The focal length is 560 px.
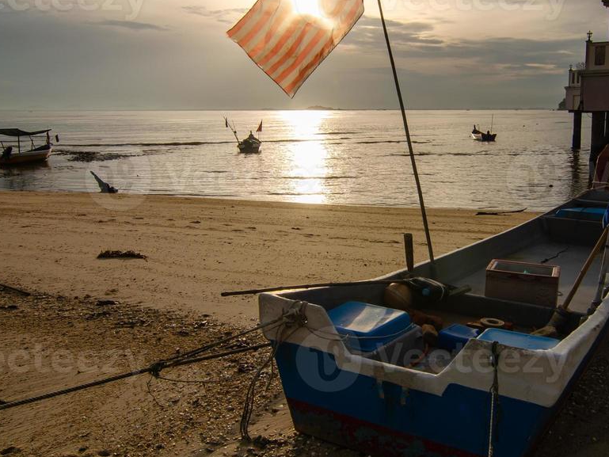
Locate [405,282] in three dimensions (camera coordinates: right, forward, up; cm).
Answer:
(105, 565, -54)

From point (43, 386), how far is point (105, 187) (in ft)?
68.0

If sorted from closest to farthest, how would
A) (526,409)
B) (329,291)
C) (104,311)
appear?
(526,409), (329,291), (104,311)

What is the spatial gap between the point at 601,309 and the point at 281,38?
13.8 feet

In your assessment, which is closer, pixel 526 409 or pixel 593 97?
pixel 526 409

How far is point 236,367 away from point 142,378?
0.91 metres

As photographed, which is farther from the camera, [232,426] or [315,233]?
[315,233]

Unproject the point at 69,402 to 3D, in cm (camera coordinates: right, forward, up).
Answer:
(-212, 565, -160)

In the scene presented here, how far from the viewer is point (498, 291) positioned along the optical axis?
5740mm

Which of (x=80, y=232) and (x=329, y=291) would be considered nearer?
(x=329, y=291)

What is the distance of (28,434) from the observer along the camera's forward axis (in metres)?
5.15

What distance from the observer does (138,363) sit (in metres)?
6.40

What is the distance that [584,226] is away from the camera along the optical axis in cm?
852

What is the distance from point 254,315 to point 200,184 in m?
26.8

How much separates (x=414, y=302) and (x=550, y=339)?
1674mm

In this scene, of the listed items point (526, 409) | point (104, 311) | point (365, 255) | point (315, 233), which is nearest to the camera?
point (526, 409)

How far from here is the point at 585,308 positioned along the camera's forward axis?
5919mm

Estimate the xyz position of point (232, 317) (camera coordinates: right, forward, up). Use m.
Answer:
(-0.89, 7.57, -1.15)

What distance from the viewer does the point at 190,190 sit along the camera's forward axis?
30662mm

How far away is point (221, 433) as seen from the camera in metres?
4.97

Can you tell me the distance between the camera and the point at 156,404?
18.1 feet

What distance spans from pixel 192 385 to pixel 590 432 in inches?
146

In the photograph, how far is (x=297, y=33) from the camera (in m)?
6.07
